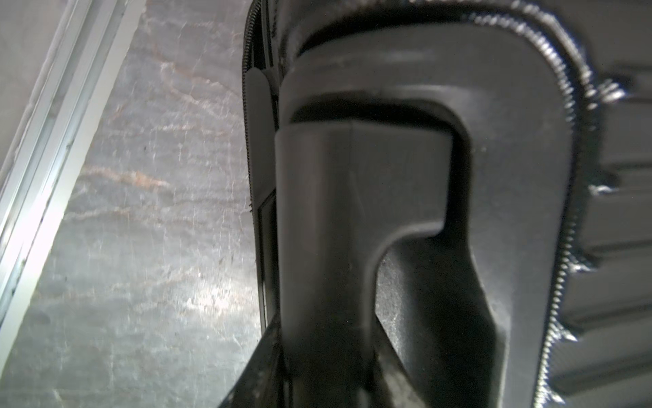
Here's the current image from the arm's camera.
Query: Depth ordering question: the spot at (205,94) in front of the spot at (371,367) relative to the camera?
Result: No.
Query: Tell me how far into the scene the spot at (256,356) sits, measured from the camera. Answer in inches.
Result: 2.7
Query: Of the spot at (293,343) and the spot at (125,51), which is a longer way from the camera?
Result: spot at (125,51)
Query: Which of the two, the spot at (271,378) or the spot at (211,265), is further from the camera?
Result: spot at (211,265)
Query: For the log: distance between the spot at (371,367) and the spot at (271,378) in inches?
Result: 1.1
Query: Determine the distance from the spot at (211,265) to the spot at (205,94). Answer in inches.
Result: 6.2
